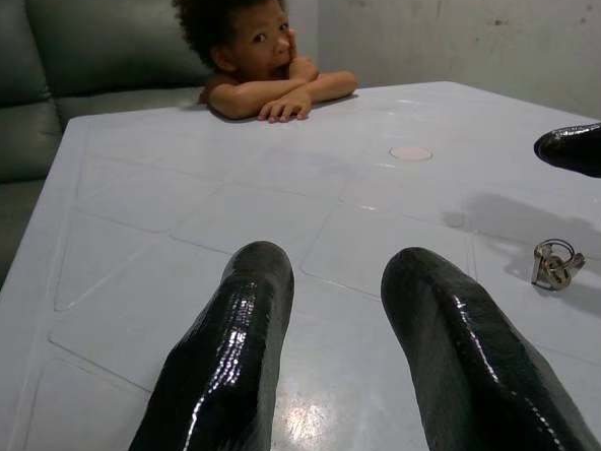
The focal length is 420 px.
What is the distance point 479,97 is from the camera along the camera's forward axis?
30.49 inches

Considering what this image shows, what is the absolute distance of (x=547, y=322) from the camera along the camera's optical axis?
216mm

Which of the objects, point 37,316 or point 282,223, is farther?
point 282,223

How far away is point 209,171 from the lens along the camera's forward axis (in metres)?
0.44

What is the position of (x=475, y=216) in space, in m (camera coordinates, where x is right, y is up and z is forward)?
(0.142, 0.007, 0.330)

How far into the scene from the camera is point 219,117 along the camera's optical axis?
2.197ft

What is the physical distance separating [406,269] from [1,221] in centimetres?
104.3

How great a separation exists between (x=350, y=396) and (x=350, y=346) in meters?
0.03

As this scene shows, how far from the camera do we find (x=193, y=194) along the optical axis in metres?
0.38

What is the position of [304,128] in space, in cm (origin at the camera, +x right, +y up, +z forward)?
(0.6, 13.8, 59.1)

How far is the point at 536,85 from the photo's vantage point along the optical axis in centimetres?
91.3

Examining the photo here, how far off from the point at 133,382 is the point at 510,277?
0.721ft

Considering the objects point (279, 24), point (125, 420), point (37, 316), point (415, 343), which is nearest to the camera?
point (415, 343)

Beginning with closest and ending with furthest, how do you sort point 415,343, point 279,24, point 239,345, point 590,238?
1. point 239,345
2. point 415,343
3. point 590,238
4. point 279,24

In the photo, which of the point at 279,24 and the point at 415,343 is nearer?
the point at 415,343

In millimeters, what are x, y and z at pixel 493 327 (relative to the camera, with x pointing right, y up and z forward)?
(31, -17, 66)

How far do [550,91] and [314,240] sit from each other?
2.795 ft

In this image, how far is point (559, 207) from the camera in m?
0.34

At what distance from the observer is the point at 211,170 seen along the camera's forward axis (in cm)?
44.1

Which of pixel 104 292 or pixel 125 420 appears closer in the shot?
pixel 125 420

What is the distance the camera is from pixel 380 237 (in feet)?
1.00

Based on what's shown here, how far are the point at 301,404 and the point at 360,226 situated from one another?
0.562 feet

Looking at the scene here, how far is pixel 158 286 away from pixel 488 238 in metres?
0.23
